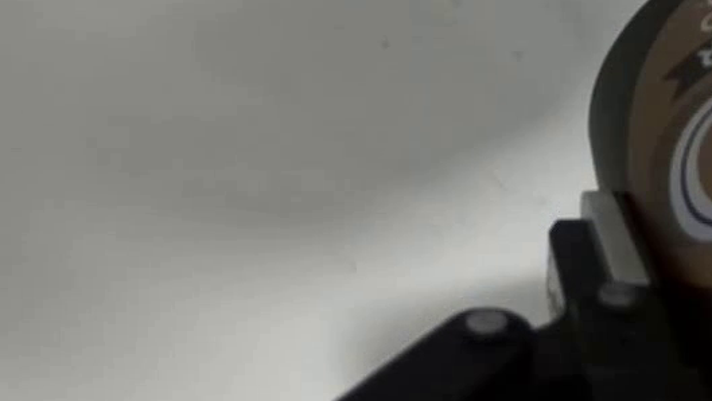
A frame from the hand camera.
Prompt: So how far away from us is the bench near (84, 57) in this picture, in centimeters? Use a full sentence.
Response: Looking through the camera, the bench near (84, 57) is about 35.7 centimeters away.

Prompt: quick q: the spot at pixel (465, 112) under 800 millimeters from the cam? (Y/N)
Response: Y

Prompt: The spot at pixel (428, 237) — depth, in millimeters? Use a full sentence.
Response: The camera is separated from the spot at pixel (428, 237) by 363 millimeters.

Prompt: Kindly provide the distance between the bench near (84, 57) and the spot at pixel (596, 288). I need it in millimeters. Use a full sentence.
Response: The distance separating the bench near (84, 57) and the spot at pixel (596, 288) is roughly 279 millimeters.

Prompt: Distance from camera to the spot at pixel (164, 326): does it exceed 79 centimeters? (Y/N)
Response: N

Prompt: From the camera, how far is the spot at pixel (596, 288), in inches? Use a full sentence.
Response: The estimated depth of the spot at pixel (596, 288) from the camera is 4.8 inches.

